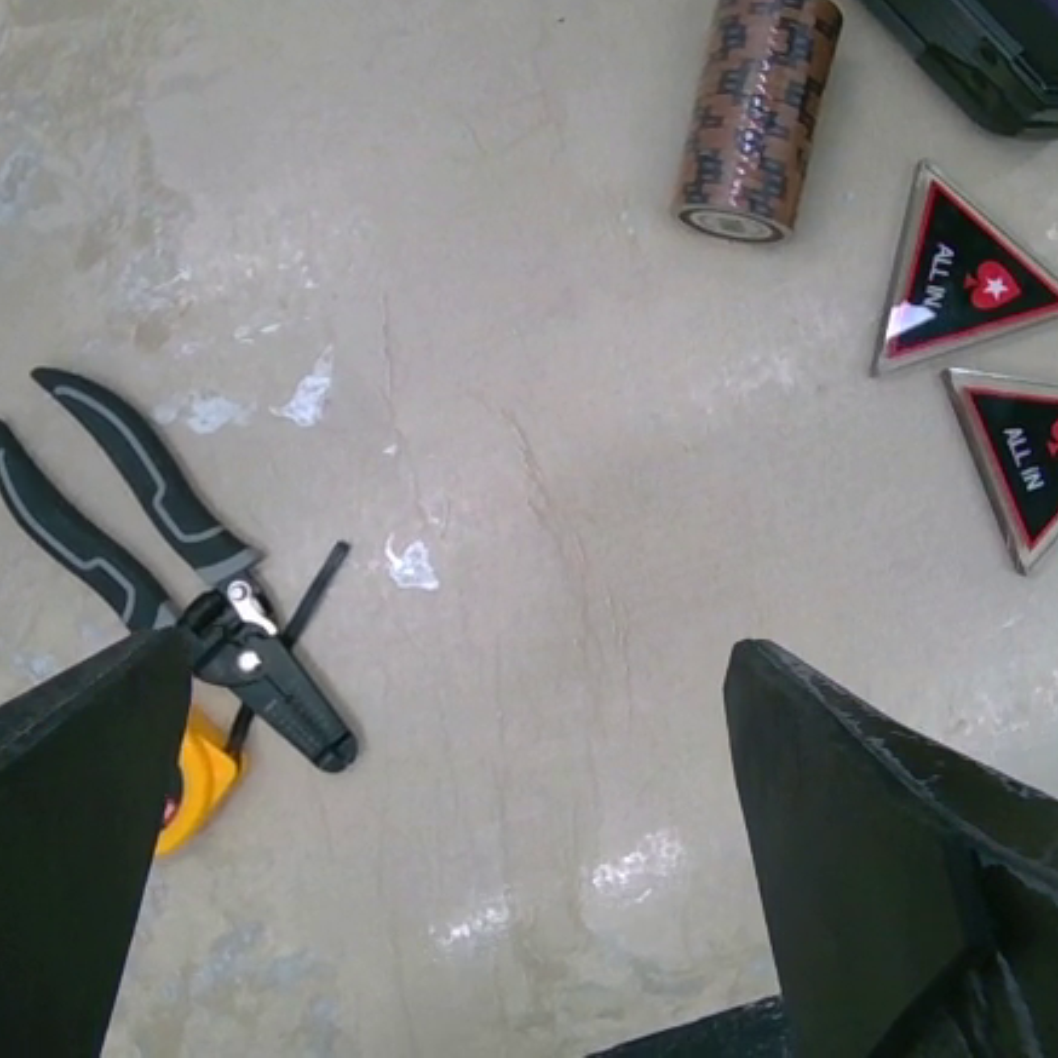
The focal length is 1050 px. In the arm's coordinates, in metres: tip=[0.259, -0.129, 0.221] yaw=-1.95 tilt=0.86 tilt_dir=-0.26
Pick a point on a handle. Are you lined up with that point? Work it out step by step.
Handle: at (197, 536)
Spot straight below the gripper: (571, 564)
Offset right in the image ≈ -0.128 m
Offset up in the image ≈ 0.009 m
Image right, in the arm's axes = (cos(yaw), sin(yaw)) = (cos(-1.95), sin(-1.95)) = (-0.370, -0.929)
Image up, in the arm's axes = (-sin(yaw), cos(yaw)) = (0.929, -0.370)
Move = offset right × image right + offset up × image up = -0.128 × (-0.370, -0.929) + 0.009 × (0.929, -0.370) = (0.056, 0.116) m
Goal = tip + move = (0.259, -0.129) + (0.056, 0.116) = (0.315, -0.013) m
Distance to move = √(0.056² + 0.116²) = 0.129 m
Lined up (within 0.02 m)? 0.129 ≥ 0.02, so no
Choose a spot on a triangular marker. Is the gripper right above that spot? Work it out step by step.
Triangular marker: at (1054, 434)
Spot straight below the gripper: (571, 564)
Offset right in the image ≈ 0.154 m
Offset up in the image ≈ 0.043 m
Image right, in the arm's axes = (cos(yaw), sin(yaw)) = (cos(-1.95), sin(-1.95)) = (-0.370, -0.929)
Image up, in the arm's axes = (-sin(yaw), cos(yaw)) = (0.929, -0.370)
Move = offset right × image right + offset up × image up = 0.154 × (-0.370, -0.929) + 0.043 × (0.929, -0.370) = (-0.017, -0.159) m
Goal = tip + move = (0.259, -0.129) + (-0.017, -0.159) = (0.242, -0.288) m
Distance to move = √((-0.017)² + (-0.159)²) = 0.160 m
Lined up (within 0.02 m)? 0.160 ≥ 0.02, so no
